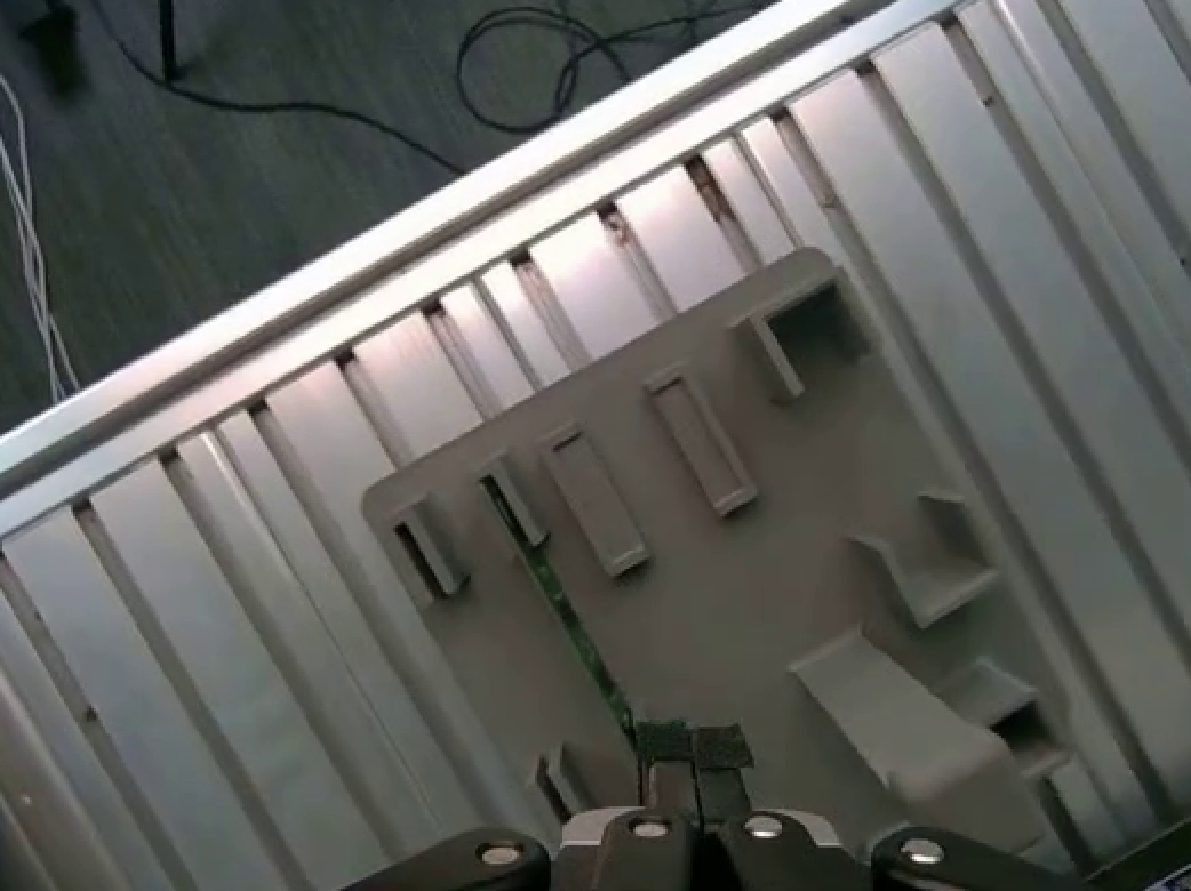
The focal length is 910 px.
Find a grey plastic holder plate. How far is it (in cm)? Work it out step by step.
Pixel: (744, 519)
Endpoints: (589, 368), (851, 842)
Span in pixels = sqrt((851 - 589)^2 + (842 - 368)^2) = 542 px
True span ≈ 21.4 cm
Distance = focal length * true span / span in pixels = 910 * 21.4 / 542 = 35.9 cm
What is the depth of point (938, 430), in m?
0.364
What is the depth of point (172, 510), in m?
0.356
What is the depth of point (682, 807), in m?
0.134
